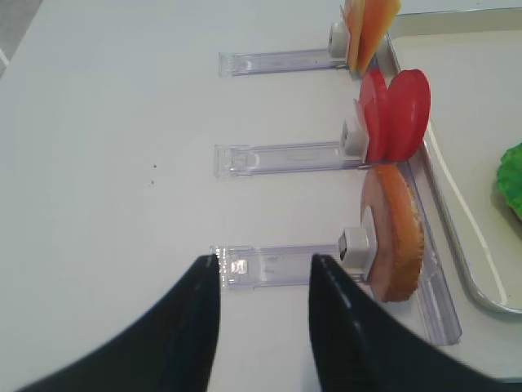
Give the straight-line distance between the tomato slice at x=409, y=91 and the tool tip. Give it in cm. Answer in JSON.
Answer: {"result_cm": 26.4}
